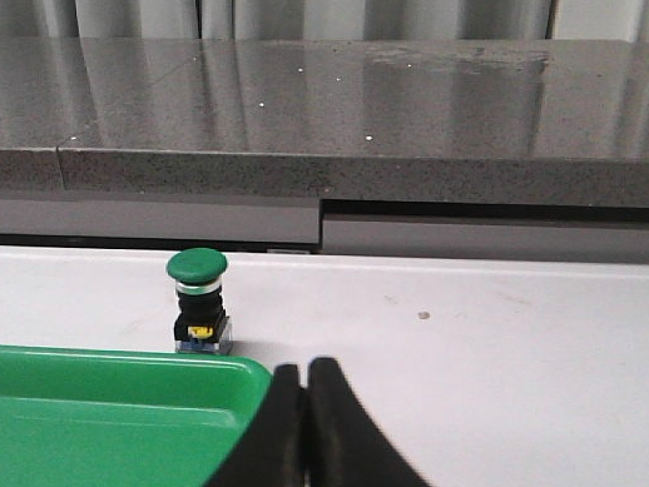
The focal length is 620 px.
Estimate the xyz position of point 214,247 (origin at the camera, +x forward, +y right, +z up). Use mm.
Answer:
(572, -103, -4)

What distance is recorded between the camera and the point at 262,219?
0.556 m

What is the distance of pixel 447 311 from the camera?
18.96 inches

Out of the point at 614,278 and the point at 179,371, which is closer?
the point at 179,371

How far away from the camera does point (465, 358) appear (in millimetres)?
429

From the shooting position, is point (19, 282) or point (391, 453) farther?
point (19, 282)

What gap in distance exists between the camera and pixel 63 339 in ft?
1.454

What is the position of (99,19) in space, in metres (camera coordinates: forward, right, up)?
(1.003, -0.369, 0.368)

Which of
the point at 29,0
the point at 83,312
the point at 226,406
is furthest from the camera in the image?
the point at 29,0

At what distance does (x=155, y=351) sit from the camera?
0.432 metres

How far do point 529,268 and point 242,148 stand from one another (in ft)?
0.877

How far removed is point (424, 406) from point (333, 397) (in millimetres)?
305

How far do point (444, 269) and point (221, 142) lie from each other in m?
0.225

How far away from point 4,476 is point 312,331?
21.5 centimetres

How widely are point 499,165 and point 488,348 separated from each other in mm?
152

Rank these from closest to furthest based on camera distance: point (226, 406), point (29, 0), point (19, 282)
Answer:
point (226, 406) < point (19, 282) < point (29, 0)

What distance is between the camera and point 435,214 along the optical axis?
54.8 centimetres

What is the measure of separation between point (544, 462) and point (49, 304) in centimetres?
37.2

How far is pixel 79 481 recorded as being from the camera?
32.6 cm

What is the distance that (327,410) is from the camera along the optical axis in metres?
0.093

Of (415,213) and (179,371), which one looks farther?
(415,213)

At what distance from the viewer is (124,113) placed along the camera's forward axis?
24.36 inches

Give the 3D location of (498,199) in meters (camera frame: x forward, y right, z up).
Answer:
(0.517, 0.143, 0.036)
